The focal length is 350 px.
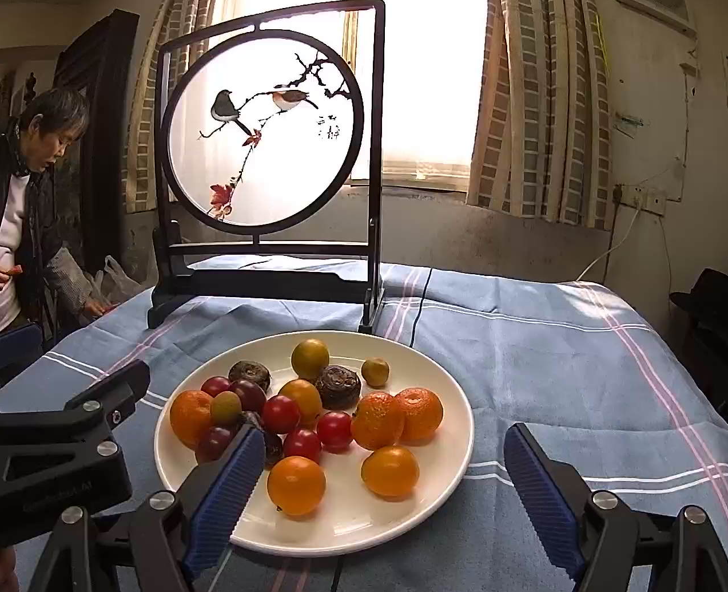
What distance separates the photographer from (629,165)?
854 millimetres

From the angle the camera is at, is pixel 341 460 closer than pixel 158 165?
Yes

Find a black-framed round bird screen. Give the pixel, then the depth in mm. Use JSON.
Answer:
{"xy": [270, 127], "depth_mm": 426}

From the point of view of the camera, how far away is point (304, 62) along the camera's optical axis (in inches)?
15.41

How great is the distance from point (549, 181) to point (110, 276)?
1489 mm

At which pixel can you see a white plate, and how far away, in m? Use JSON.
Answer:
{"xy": [439, 481], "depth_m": 0.207}

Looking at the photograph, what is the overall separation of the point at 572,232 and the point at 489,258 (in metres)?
0.297

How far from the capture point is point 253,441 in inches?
4.15

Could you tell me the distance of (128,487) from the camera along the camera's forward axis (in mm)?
81

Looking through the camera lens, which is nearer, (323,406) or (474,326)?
(323,406)

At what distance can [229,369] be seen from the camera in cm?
31.9

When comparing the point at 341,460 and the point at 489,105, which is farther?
the point at 489,105

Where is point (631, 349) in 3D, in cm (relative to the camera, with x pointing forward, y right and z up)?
(37.8, 36.7, -6.4)

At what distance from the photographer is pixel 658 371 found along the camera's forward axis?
32.1cm

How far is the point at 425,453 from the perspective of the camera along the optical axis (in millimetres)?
248

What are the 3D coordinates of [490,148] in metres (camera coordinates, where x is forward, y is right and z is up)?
(0.875, 0.341, 0.418)

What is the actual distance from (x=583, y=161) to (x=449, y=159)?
16.77 inches

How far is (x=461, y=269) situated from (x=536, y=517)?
110.8 centimetres

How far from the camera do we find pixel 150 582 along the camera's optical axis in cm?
4.1
